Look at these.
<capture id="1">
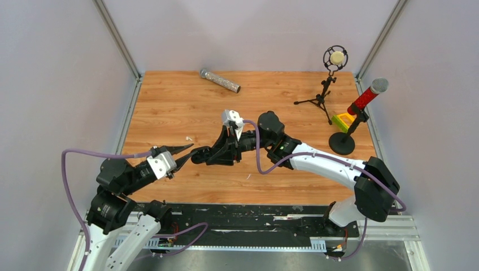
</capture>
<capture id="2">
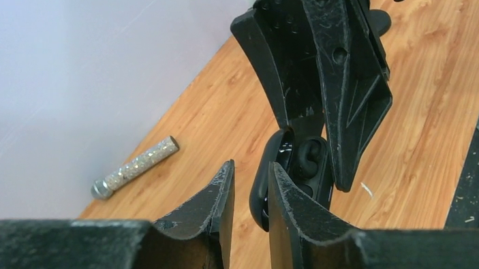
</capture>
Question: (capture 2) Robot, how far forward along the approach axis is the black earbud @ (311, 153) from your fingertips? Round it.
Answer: 2 cm

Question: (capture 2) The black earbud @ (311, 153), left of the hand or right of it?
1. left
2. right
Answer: 2

